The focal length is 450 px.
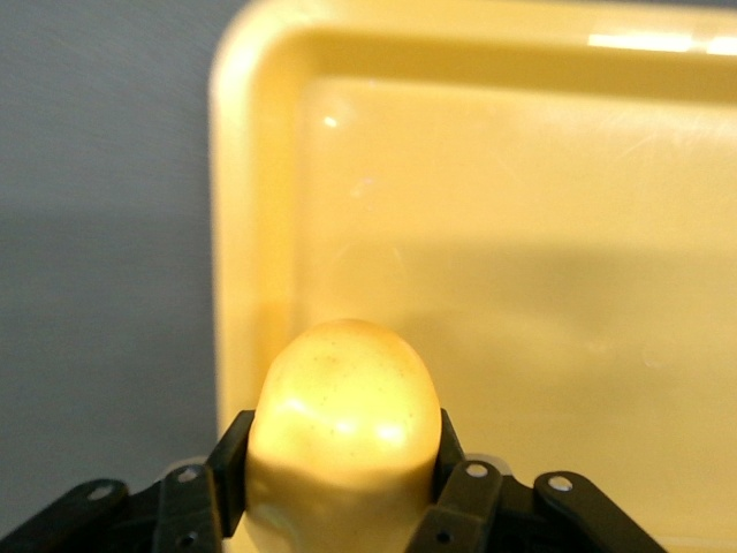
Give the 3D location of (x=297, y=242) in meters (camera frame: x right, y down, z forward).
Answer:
(-0.032, -0.017, 0.195)

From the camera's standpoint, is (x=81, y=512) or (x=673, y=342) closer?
(x=81, y=512)

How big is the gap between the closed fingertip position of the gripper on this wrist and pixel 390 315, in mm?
67

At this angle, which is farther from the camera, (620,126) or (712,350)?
(712,350)

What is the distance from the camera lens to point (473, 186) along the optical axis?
0.635ft

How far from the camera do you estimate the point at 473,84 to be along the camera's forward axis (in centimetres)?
18.2

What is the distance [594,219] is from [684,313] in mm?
65

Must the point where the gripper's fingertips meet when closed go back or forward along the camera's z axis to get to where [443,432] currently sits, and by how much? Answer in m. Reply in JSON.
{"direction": "back", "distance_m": 0.026}

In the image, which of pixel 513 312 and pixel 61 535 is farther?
pixel 513 312

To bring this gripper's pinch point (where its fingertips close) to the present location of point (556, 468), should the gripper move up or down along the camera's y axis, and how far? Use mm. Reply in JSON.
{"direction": "down", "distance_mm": 35}

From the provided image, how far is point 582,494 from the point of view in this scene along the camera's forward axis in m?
0.102

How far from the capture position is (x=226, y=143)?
0.161 m

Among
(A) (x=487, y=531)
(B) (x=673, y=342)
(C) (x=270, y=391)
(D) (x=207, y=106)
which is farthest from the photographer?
(B) (x=673, y=342)

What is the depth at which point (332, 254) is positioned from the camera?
0.658 ft

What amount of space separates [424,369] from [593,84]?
0.435ft

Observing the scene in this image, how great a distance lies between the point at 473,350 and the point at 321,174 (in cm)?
10.7

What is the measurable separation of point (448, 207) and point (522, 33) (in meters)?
0.071

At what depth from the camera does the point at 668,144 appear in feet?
0.618

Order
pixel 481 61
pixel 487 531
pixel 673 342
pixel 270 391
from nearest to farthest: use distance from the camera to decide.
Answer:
pixel 487 531 → pixel 270 391 → pixel 481 61 → pixel 673 342

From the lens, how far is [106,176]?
0.646 feet

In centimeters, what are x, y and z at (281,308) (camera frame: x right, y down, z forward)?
(-3.9, 1.2, 19.4)

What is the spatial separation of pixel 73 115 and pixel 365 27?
13.2cm

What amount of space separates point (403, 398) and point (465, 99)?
12.7 centimetres

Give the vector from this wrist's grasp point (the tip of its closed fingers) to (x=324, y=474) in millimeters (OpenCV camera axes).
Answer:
(-2, -11, -47)

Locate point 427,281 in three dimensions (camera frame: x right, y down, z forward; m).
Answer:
(0.025, 0.000, 0.204)

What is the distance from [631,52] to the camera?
15.7 centimetres

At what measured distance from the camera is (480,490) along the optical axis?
0.348 ft
